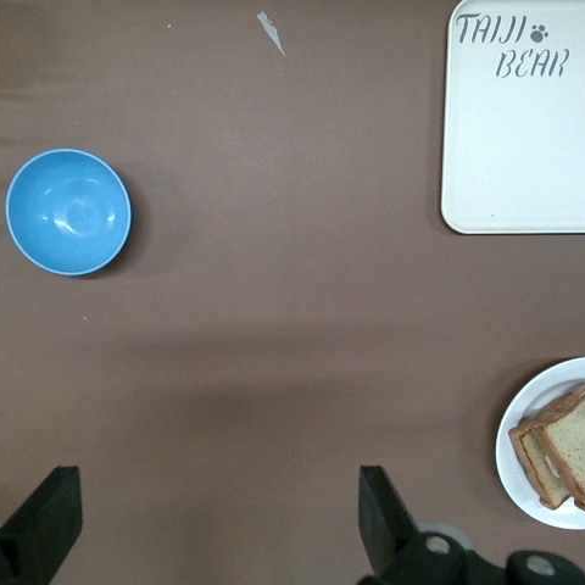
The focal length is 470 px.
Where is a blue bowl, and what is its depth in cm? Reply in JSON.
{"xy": [67, 201], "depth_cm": 53.7}
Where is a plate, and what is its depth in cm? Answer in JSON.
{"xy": [568, 374], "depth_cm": 56.5}
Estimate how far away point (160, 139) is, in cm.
54.5
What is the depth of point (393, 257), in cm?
56.5
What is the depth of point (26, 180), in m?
0.503
